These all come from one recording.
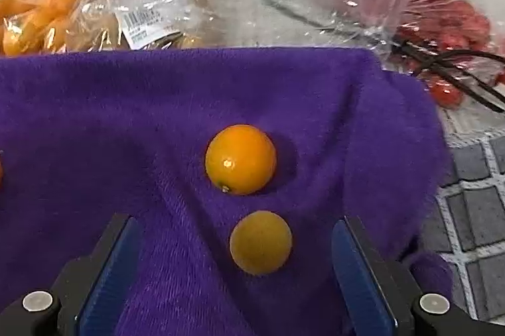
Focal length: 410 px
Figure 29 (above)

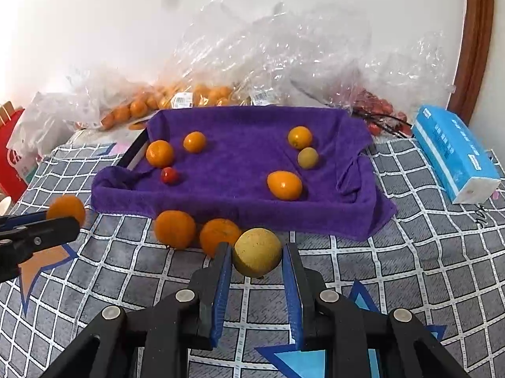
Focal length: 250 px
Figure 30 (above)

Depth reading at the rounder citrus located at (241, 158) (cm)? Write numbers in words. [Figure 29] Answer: Nineteen centimetres.
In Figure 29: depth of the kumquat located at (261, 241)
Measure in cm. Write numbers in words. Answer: Seventeen centimetres.
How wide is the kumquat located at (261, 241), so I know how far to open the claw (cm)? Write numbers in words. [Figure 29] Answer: Three centimetres.
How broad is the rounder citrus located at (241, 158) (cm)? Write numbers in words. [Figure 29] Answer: Three centimetres.
